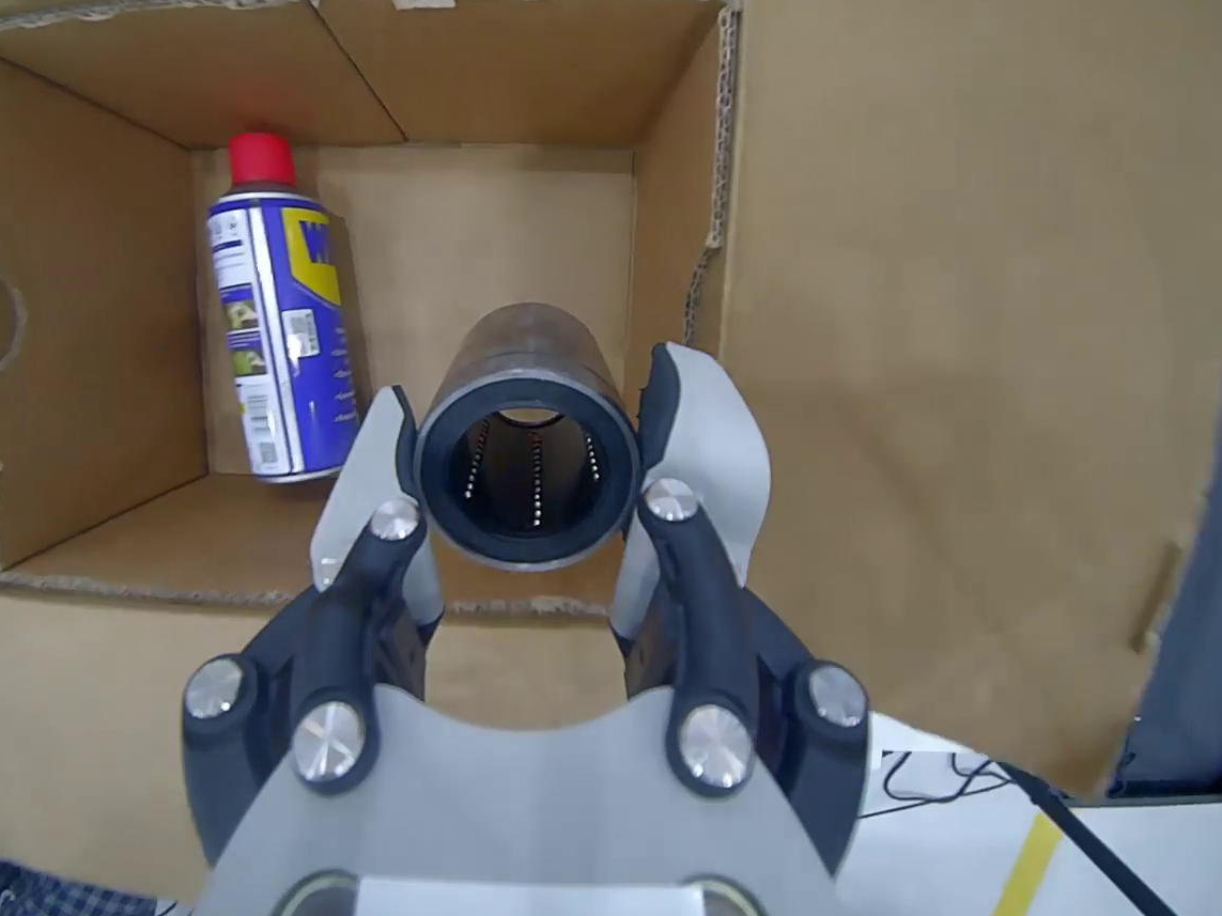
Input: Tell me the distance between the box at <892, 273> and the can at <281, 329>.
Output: 27.2 cm
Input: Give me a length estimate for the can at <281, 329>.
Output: 19.8 cm
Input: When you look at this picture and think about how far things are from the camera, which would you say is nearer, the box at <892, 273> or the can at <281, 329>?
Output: The box
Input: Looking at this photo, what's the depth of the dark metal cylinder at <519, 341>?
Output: 12.1 cm
